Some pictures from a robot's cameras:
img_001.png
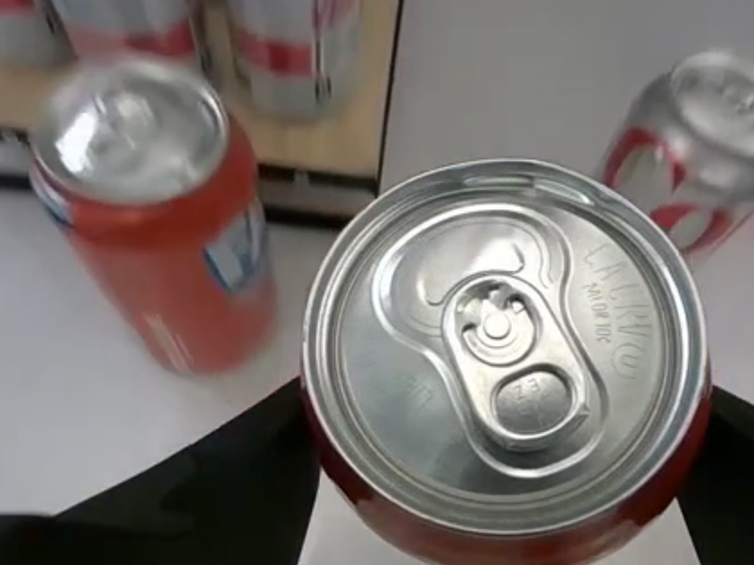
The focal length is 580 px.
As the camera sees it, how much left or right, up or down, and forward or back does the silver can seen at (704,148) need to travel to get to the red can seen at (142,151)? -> left 17.8 cm / down 1.3 cm / back 4.5 cm
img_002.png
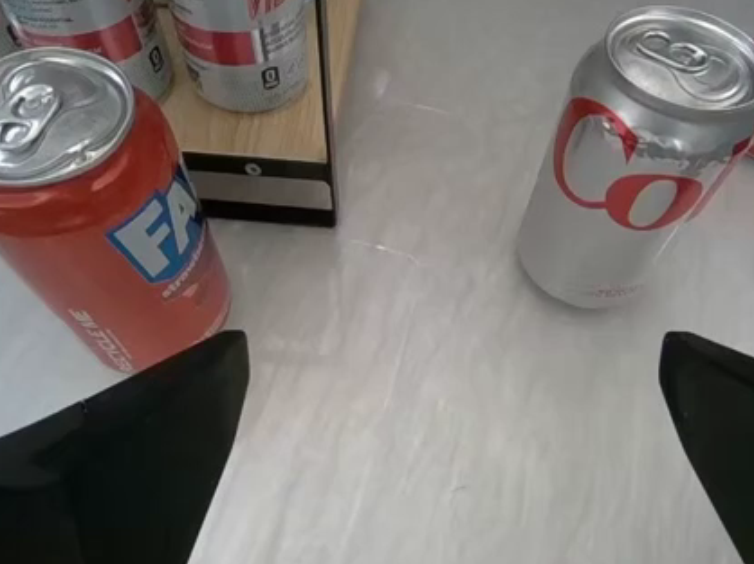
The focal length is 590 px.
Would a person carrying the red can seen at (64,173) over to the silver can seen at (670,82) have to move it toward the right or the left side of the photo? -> right
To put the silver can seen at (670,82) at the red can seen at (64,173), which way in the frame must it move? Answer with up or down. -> down
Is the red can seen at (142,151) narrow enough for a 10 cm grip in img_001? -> yes
